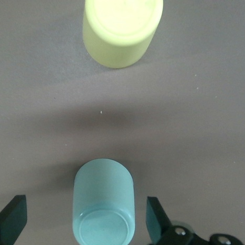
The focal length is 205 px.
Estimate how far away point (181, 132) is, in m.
0.244
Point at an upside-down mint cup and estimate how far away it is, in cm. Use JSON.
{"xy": [103, 206], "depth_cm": 17.7}
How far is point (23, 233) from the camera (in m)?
0.272
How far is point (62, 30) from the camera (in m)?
0.224
